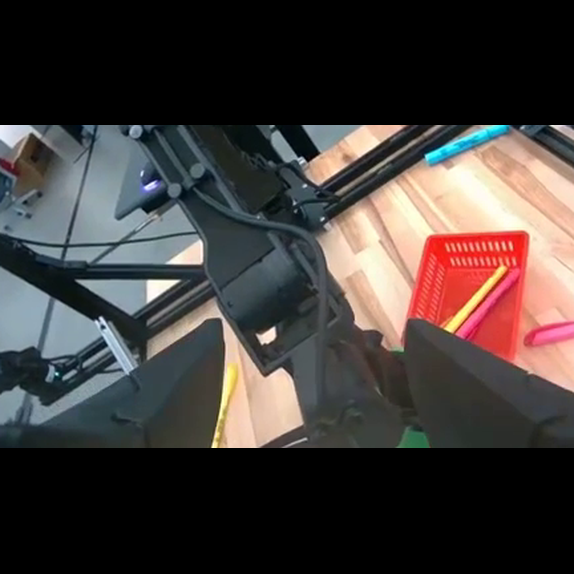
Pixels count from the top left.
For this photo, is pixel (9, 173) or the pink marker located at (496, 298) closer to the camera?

The pink marker located at (496, 298).

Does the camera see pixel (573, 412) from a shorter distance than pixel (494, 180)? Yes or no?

Yes.

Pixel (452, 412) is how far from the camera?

8.4 cm.

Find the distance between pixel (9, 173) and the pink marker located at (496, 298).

594.5 cm.

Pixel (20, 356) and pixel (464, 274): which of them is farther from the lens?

Pixel (20, 356).

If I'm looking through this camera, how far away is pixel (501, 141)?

62.5 cm.

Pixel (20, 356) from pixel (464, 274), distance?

80.5 cm.

